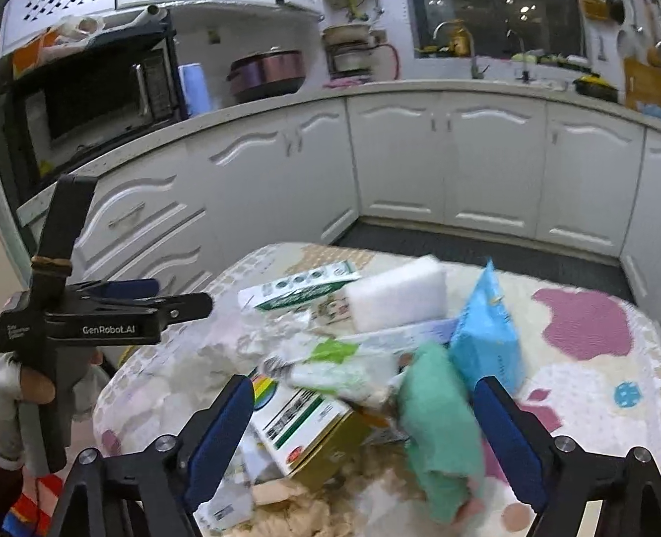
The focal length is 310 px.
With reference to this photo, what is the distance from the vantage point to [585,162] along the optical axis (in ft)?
2.897

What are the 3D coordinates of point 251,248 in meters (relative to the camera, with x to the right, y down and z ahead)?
(-0.265, -0.068, 1.011)

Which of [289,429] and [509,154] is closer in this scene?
[289,429]

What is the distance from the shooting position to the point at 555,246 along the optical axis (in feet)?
3.776

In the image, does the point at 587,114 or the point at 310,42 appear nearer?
the point at 587,114

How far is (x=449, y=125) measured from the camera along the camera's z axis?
115.3cm

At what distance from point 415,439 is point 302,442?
6.3 cm

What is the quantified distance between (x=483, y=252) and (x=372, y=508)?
4.315 ft

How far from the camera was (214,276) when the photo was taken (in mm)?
885

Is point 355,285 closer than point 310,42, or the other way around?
point 355,285

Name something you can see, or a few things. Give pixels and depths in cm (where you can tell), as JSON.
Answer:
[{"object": "rainbow-marked box", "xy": [301, 422], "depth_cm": 15.6}, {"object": "green cloth", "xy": [437, 430], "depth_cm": 14.0}, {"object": "white foam block", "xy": [398, 291], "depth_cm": 25.0}, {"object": "blue pouch", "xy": [487, 330]}]

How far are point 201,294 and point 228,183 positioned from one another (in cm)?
75.4

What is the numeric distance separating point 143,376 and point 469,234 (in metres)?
1.443

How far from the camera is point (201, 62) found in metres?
1.071

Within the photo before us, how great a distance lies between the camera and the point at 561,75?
1.035 meters

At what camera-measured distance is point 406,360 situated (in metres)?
0.206

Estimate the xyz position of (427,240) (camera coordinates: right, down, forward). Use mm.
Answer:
(460, -137, 1418)

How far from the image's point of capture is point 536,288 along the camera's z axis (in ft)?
0.968
